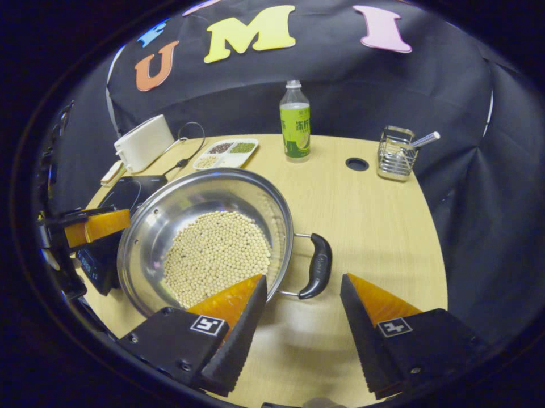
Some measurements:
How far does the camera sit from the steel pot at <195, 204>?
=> around 0.319 m
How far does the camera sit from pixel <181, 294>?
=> around 0.217 m
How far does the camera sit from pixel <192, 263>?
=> around 0.256 m
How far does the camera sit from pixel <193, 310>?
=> around 0.085 m
